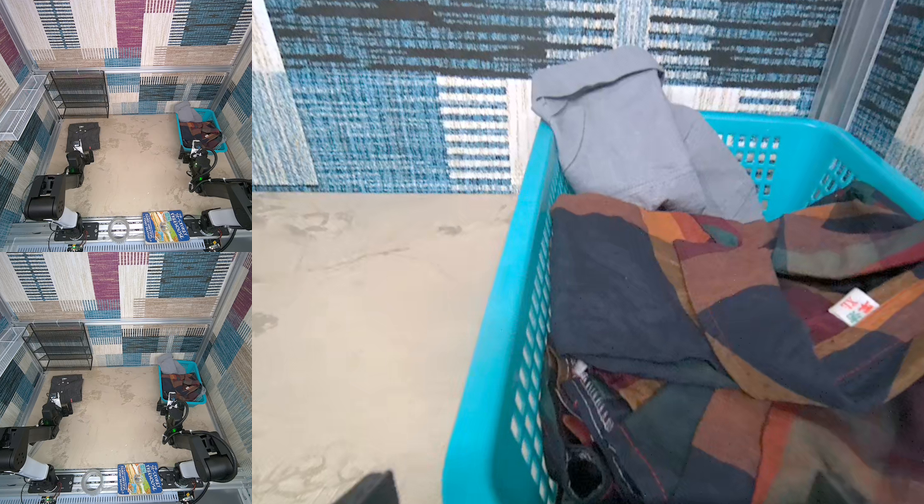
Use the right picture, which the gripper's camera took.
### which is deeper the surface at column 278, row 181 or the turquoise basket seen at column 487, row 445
The surface at column 278, row 181

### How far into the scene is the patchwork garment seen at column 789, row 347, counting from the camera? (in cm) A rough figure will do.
18 cm

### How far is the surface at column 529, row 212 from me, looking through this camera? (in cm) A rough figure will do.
23 cm

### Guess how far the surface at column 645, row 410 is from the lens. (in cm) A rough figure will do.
18 cm

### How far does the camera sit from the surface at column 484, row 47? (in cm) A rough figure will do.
43 cm

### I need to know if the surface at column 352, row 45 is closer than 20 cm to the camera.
No

